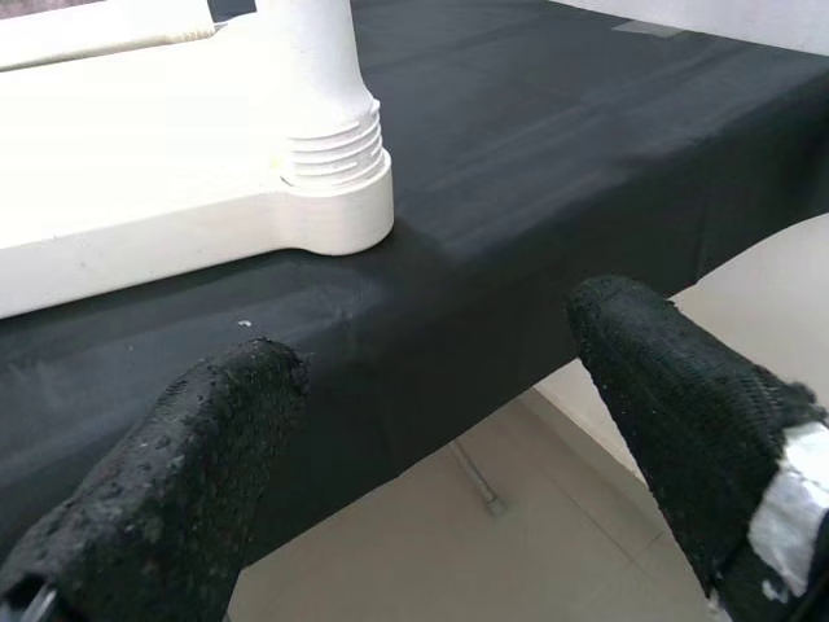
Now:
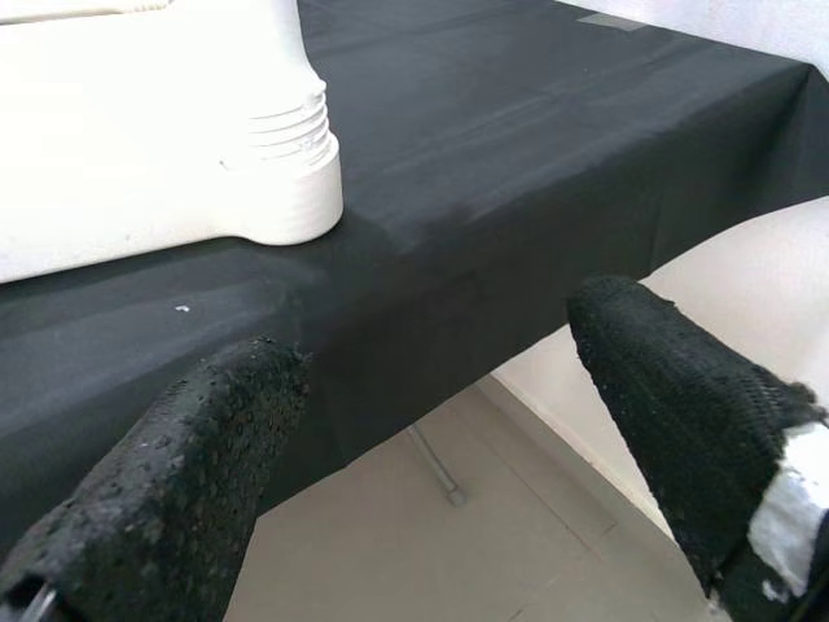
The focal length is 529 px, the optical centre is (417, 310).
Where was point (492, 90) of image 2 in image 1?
[531, 101]
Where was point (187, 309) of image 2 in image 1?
[249, 323]
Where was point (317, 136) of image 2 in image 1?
[372, 152]
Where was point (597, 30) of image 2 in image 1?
[634, 37]
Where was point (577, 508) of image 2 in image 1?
[619, 519]
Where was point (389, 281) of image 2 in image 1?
[439, 291]
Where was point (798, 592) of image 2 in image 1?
on the gripper
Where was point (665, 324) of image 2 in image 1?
on the gripper
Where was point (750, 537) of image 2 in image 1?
on the gripper
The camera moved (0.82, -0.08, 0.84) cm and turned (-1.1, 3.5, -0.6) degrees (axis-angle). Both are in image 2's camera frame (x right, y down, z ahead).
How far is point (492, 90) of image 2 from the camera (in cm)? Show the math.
Match in image 1: (531, 101)
Lens distortion: small
Corrected for the turn = (531, 101) rotated by (1.1, -3.5, 0.6) degrees = (501, 93)
Shift in x = 501 - 492 = 9 px, too small to triangulate
Depth ≈ 39.4 cm
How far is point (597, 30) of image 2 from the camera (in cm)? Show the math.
Match in image 1: (634, 37)
Lens distortion: small
Corrected for the turn = (634, 37) rotated by (1.1, -3.5, 0.6) degrees = (602, 33)
Shift in x = 602 - 597 = 5 px, too small to triangulate
Depth ≈ 49.5 cm
